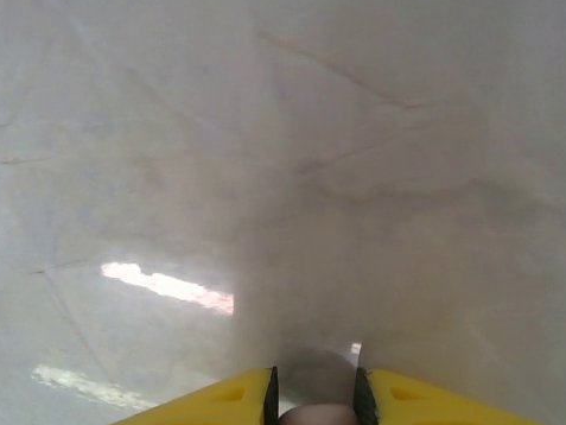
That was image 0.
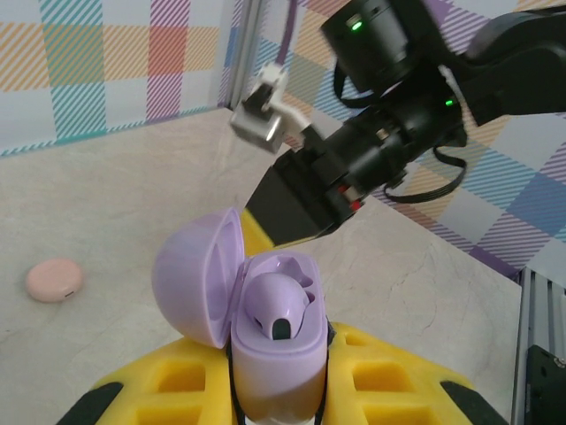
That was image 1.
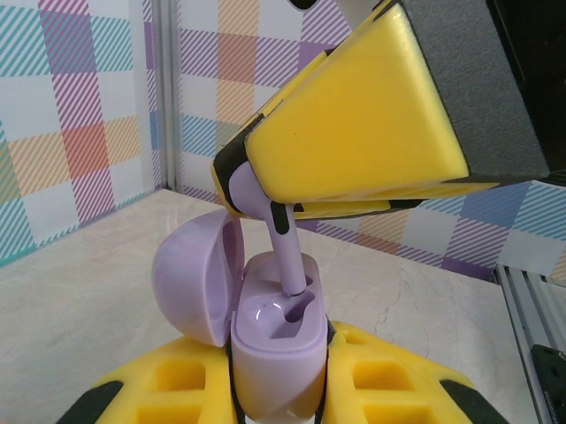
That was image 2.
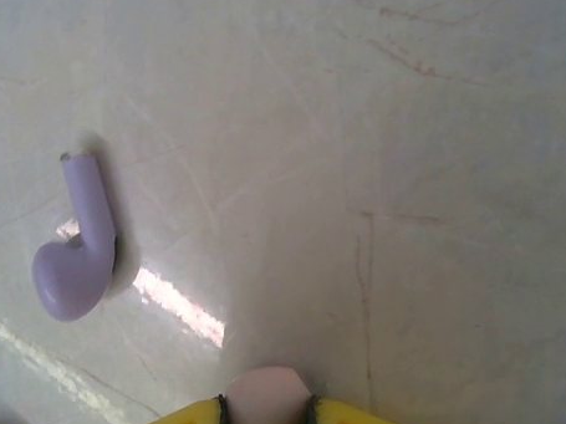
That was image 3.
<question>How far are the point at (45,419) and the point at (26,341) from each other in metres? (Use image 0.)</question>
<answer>approx. 0.023 m</answer>
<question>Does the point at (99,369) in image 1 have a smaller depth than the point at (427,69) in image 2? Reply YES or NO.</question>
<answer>NO</answer>
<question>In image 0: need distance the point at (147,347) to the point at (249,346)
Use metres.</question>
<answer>approx. 0.023 m</answer>
